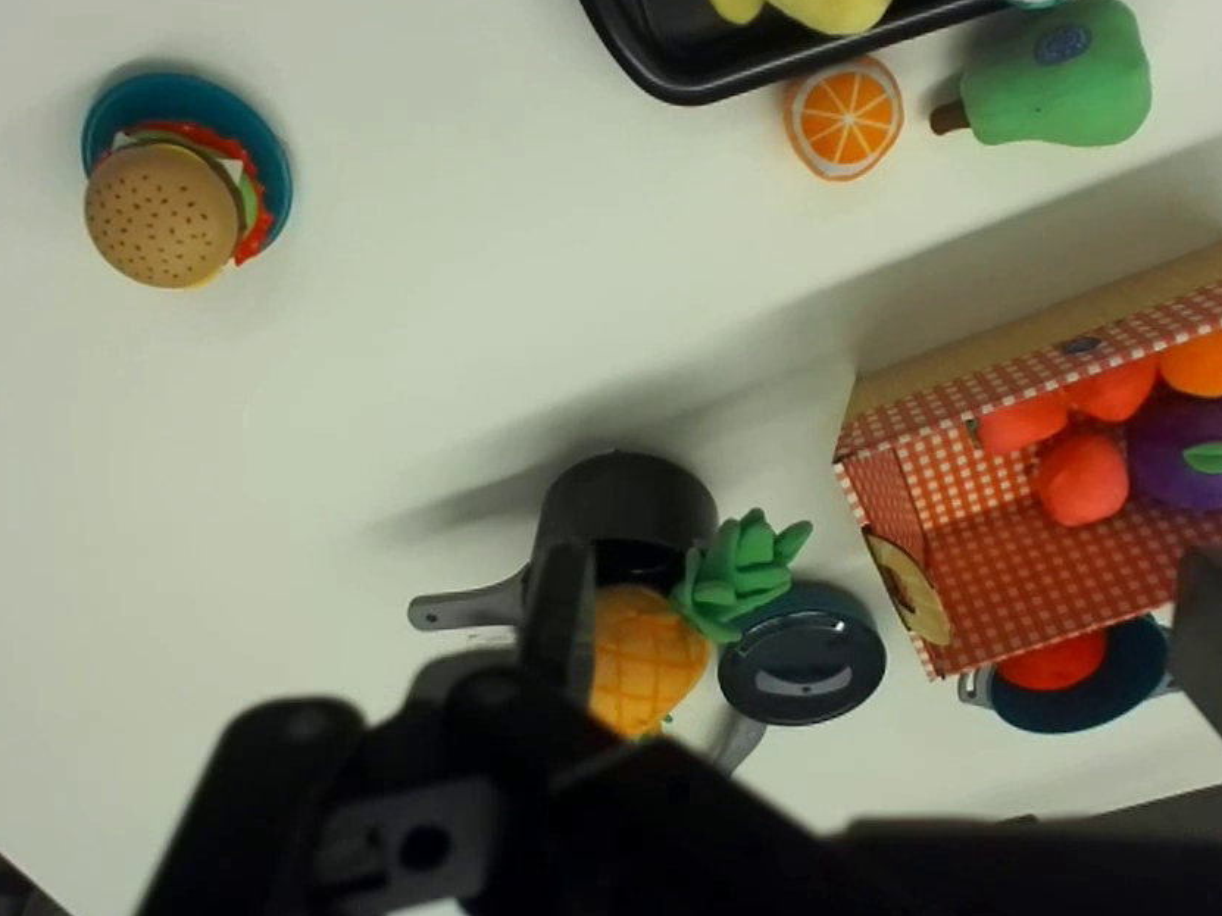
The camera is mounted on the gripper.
[request] width of the orange slice seen at <846, 99>?
Options: 10.1 cm | 5.4 cm | 2.9 cm
[reply] 5.4 cm
